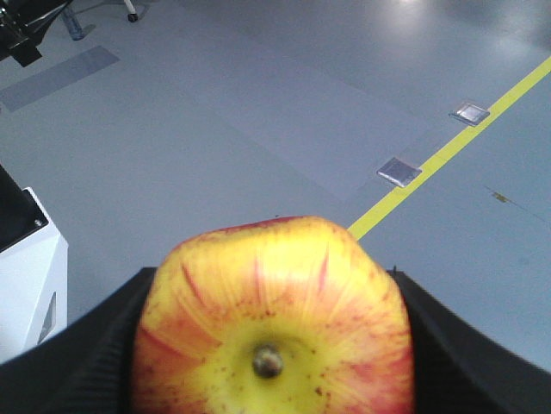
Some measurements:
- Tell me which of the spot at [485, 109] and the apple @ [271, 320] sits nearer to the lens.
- the apple @ [271, 320]
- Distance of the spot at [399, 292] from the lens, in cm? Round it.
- 10 cm
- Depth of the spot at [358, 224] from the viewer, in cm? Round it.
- 143 cm
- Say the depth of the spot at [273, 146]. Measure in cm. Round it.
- 173 cm
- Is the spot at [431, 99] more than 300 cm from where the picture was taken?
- no
